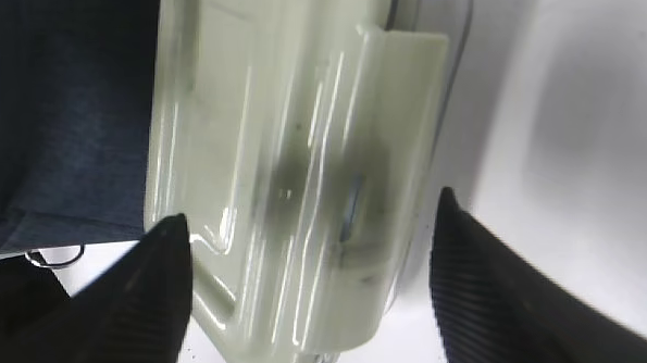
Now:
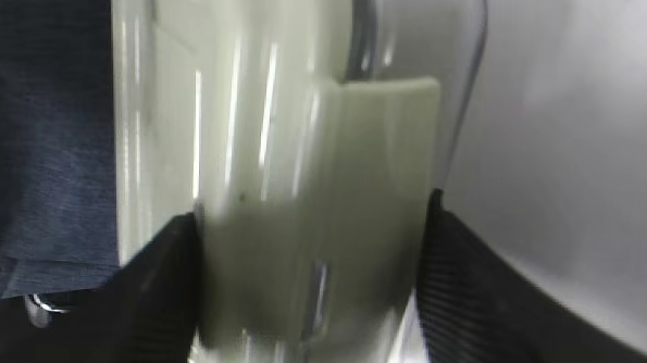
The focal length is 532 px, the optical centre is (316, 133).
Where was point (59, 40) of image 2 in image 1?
[100, 21]
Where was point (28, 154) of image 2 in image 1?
[58, 116]
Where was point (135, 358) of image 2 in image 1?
on the gripper
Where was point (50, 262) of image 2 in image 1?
[55, 216]
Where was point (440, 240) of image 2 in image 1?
on the gripper
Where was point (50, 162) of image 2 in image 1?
[75, 124]
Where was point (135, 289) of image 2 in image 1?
on the gripper
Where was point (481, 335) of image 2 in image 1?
on the gripper
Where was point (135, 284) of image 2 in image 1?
on the gripper
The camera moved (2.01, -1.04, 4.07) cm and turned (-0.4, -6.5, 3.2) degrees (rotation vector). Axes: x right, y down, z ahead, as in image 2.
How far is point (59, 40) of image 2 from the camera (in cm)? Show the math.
In image 1: (100, 21)
Lens distortion: small
Without the rotation = (100, 21) rotated by (0.4, 6.5, -3.2) degrees = (162, 32)
Disparity in x = 162 - 59 = 103 px
Pixels from centre = 162 - 316 = -154 px
Depth = (focal length * move right - pixels from centre * move ahead) / disparity = (532 * 2.01 - (-154) * 4.07) / 103 = (1069.32 - (-626.78)) / 103 = 1696.1 / 103 = 16.5 cm
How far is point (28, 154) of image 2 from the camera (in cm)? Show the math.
In image 1: (58, 116)
Lens distortion: small
Without the rotation = (58, 116) rotated by (0.4, 6.5, -3.2) degrees = (128, 125)
Disparity in x = 128 - 28 = 100 px
Pixels from centre = 128 - 316 = -188 px
Depth = (focal length * move right - pixels from centre * move ahead) / disparity = (532 * 2.01 - (-188) * 4.07) / 100 = (1069.32 - (-765.16)) / 100 = 1834.48 / 100 = 18.3 cm
